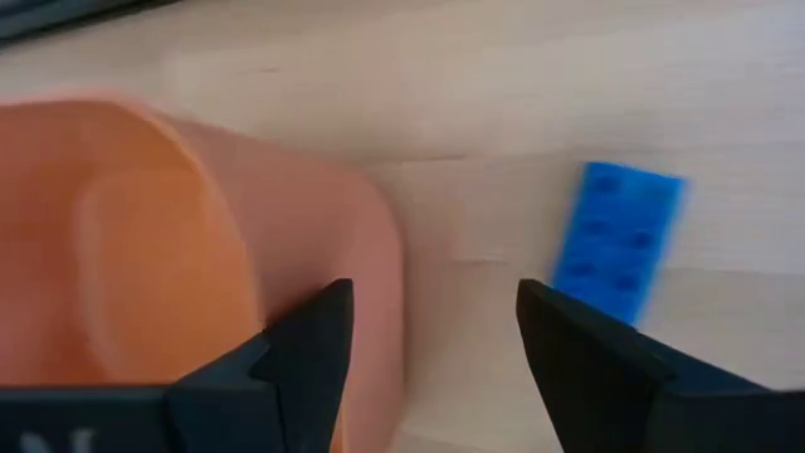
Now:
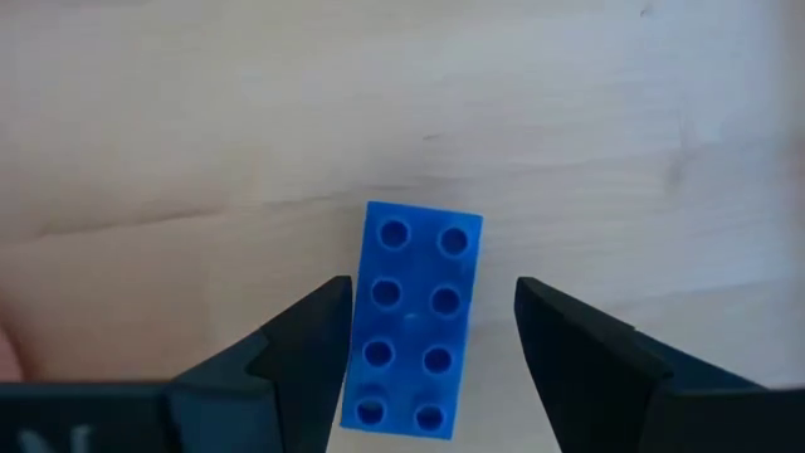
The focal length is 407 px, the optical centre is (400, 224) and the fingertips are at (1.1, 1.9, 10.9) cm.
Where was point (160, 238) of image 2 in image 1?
[436, 171]
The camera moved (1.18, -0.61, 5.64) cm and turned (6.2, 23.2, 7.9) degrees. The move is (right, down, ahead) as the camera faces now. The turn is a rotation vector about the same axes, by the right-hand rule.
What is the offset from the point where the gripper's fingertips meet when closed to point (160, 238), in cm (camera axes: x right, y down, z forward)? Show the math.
In image 1: (436, 171)
Lens distortion: small
Without the rotation = (436, 171) rotated by (-6.2, -23.2, -7.9) degrees = (262, 221)
Parallax in x = 262 - 160 = 102 px
Pixels from centre = 262 - 400 = -138 px
Depth = (focal length * move right - pixels from centre * move ahead) / parallax = (407 * 1.18 - (-138) * 5.64) / 102 = (480.26 - (-778.32)) / 102 = 1258.58 / 102 = 12.3 cm
Right of the camera = (x - centre x) * depth / focal length = (160 - 400) * 12.3 / 407 = -7.3 cm
Down from the camera = (y - centre y) * depth / focal length = (238 - 224) * 12.3 / 407 = 0.4 cm
Offset = (right, down, depth) - fingertips = (-7.3, 0.4, 12.3) - (1.1, 1.9, 10.9) = (-8.4, -1.5, 1.4) cm
Between the fingers? no
